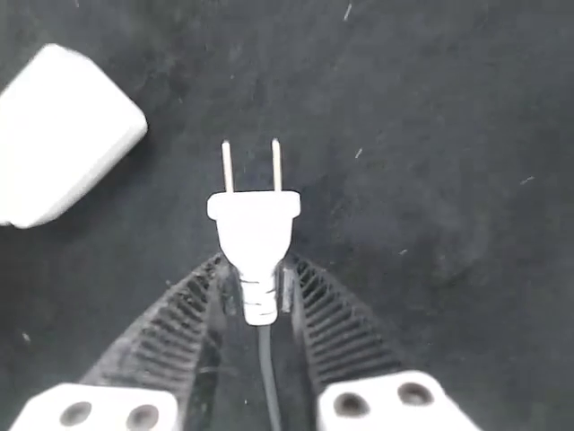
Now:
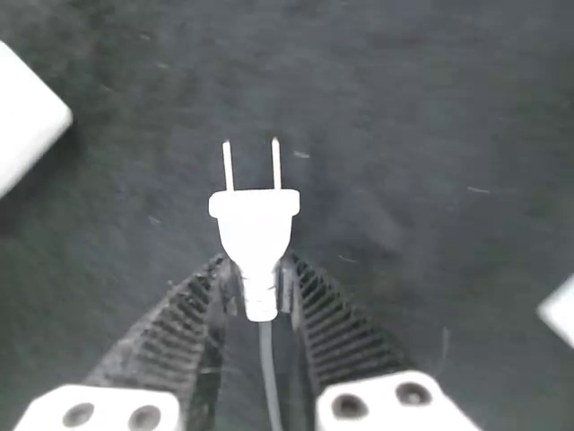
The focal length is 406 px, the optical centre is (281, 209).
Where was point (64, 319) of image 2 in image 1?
[125, 323]
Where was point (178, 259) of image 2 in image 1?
hidden
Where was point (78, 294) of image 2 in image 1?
[142, 298]
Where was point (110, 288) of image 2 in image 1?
hidden
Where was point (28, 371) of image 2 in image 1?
hidden
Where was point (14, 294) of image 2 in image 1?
[79, 298]
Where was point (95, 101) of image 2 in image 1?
[171, 111]
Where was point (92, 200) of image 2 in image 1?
[162, 203]
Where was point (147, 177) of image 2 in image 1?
[214, 180]
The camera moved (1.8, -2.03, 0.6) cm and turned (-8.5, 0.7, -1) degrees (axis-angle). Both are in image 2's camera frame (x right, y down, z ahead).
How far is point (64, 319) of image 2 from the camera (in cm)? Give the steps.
Same point in image 1: (125, 323)
Lens distortion: small
With the camera's turn undone = (125, 323) rotated by (8.5, -0.7, 1) degrees = (123, 258)
Disparity in y = 258 − 319 = -61 px
Pixels from centre = 258 − 209 = 49 px
Depth = (focal length × move down − pixels from centre × move ahead) ÷ disparity = (406 × (-2.03) − 49 × 0.6) ÷ (-61) = (-824.18 − 29.4) ÷ (-61) = -853.58 ÷ (-61) = 14.0 cm
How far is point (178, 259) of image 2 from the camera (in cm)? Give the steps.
Same point in image 1: hidden, so can't triangulate
Depth by eye ≈ 13.5 cm
